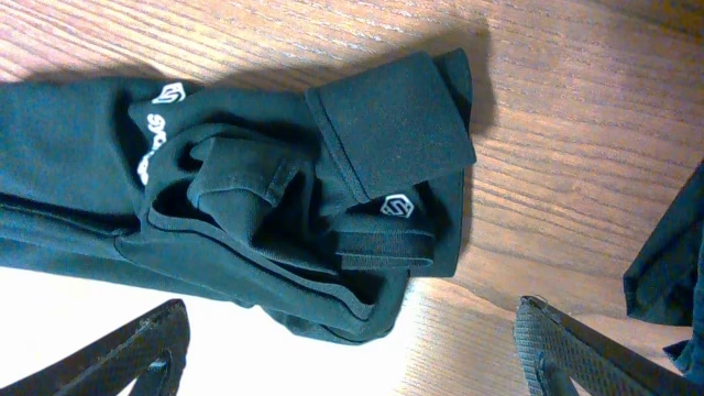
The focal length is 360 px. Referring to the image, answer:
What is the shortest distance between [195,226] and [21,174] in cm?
16.6

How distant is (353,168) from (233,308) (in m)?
0.173

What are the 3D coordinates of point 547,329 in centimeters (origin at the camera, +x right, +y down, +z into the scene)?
(4.5, 3.0, 8.0)

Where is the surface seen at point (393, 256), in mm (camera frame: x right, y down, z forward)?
(25, 34, 203)

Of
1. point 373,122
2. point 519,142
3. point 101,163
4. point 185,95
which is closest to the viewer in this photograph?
point 373,122

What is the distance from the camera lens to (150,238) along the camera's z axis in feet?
0.746

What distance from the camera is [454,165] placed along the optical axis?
0.594 feet

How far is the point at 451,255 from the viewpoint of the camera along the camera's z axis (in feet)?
0.729

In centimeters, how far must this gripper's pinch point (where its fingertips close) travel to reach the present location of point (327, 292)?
12.5

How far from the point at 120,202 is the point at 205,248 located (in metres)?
0.090

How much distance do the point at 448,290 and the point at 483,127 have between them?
4.36 inches

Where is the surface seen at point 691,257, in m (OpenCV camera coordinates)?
(0.174, 0.031, 0.180)

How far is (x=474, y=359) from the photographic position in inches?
9.95

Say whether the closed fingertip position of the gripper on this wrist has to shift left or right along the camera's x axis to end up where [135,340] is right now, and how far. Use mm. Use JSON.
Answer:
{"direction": "left", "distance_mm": 43}

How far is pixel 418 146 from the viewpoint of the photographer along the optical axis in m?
0.181

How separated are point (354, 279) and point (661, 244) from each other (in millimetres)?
174

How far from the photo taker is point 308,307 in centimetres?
22.3

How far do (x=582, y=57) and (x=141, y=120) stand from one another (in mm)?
267

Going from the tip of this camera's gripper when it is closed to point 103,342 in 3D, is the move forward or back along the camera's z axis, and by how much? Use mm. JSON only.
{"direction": "back", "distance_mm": 26}

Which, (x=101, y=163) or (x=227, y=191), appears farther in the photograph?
(x=101, y=163)

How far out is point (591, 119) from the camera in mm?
193

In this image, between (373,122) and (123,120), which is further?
(123,120)

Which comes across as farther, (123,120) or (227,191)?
(123,120)

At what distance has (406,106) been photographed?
179mm

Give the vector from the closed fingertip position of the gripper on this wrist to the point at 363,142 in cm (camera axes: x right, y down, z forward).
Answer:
(0.8, -6.3, 8.9)

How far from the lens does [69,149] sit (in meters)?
0.251

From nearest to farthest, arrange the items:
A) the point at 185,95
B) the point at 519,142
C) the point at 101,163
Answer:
1. the point at 519,142
2. the point at 185,95
3. the point at 101,163
